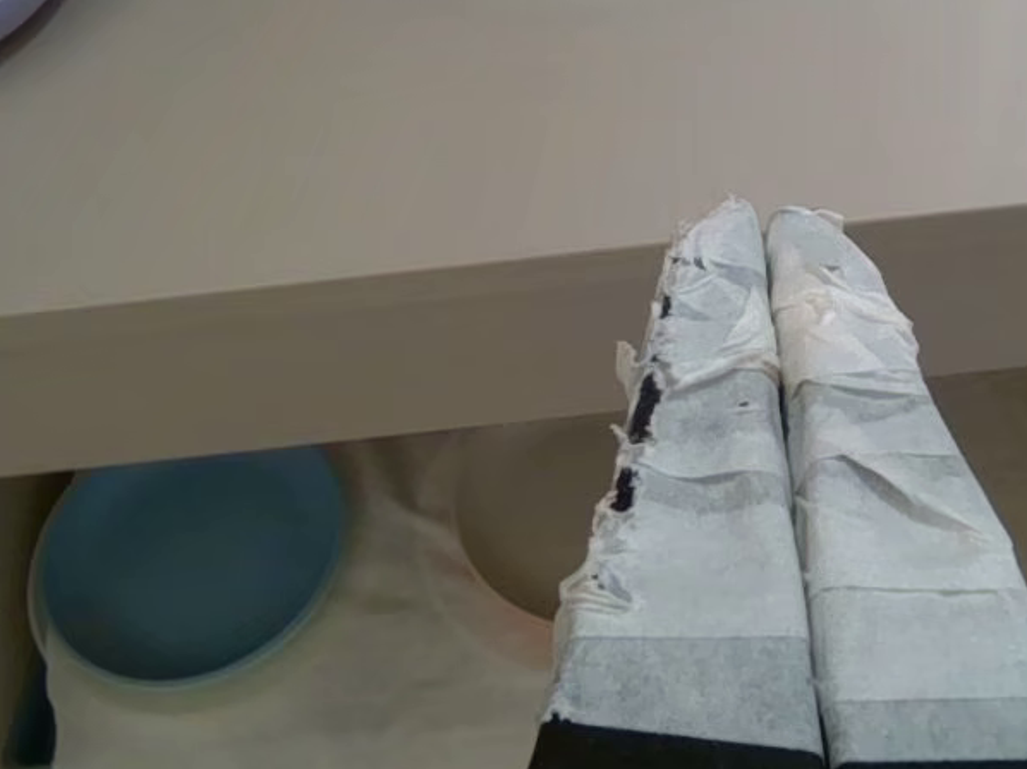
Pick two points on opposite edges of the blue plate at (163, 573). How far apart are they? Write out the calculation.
Real size ≈ 19.7 cm
Opposite edges: (34, 587), (338, 555)
Apparent size = sqrt((338 - 34)^2 + (587 - 555)^2) = 306 px
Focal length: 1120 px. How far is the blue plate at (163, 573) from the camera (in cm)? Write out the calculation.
Depth = focal length * real size / apparent size = 1120 * 19.7 / 306 = 72.1 cm
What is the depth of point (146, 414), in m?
0.383
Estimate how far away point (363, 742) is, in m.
0.691
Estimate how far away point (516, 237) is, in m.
0.345
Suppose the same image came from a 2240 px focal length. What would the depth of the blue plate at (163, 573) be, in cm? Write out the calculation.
Depth = focal length * real size / apparent size = 2240 * 19.7 / 306 = 144.2 cm
